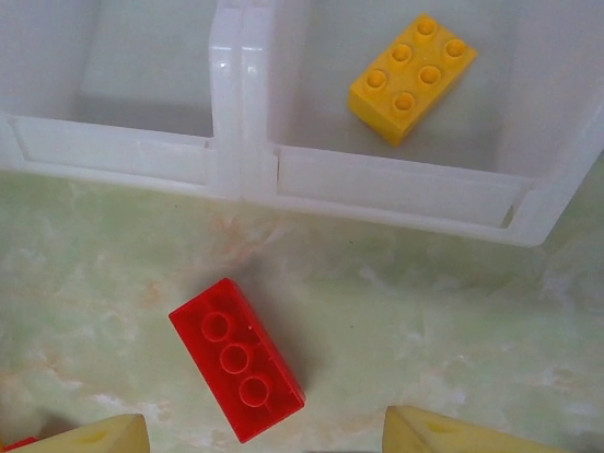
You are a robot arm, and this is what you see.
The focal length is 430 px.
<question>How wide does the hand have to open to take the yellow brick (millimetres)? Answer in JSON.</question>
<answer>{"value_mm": 32}</answer>
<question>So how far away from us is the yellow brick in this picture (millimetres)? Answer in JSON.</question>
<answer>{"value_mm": 185}</answer>
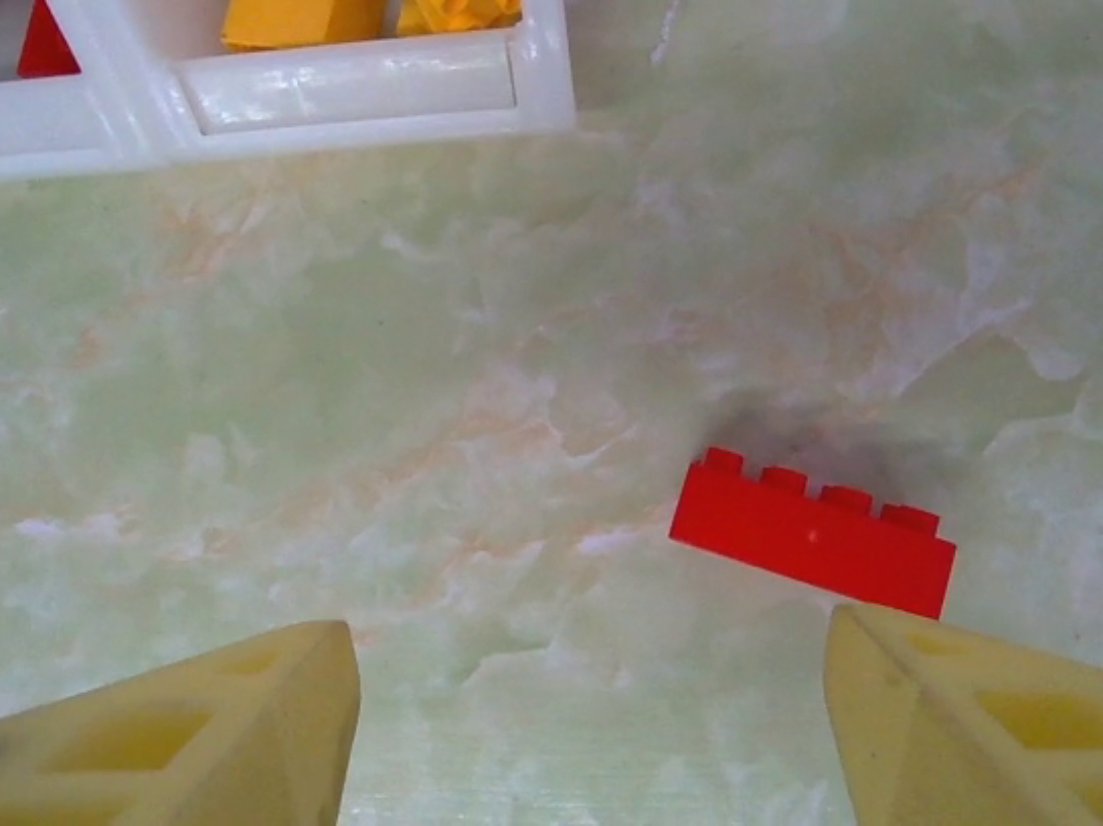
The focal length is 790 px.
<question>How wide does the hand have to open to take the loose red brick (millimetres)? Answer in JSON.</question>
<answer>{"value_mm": 25}</answer>
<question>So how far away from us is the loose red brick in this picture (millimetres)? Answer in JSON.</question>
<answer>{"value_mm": 185}</answer>
